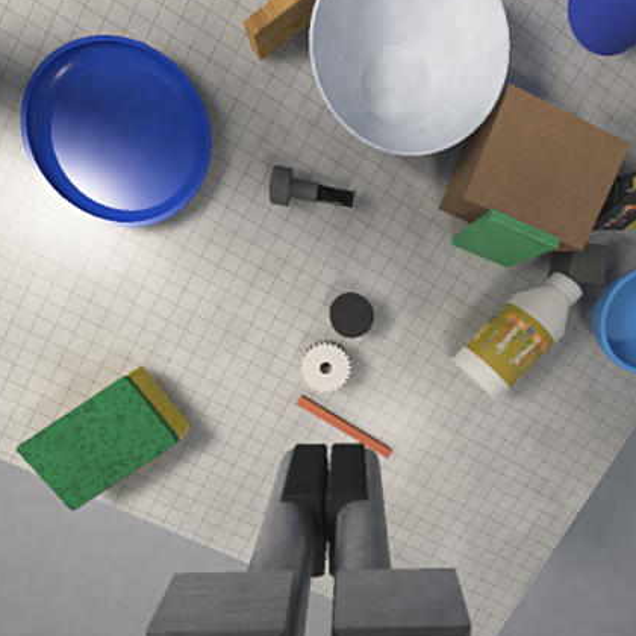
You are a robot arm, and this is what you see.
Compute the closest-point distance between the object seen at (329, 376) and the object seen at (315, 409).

approximately 15 mm

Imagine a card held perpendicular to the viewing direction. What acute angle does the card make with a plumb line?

approximately 82 degrees

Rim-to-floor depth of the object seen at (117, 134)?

approximately 12 mm

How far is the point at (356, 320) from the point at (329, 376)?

approximately 54 mm

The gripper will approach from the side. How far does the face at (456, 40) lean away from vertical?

approximately 37 degrees

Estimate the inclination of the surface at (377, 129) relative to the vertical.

approximately 39 degrees

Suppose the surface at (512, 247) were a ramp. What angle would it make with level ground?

approximately 76 degrees

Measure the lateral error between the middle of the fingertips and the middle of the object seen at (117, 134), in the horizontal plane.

approximately 222 mm

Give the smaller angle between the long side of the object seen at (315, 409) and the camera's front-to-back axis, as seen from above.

approximately 58 degrees

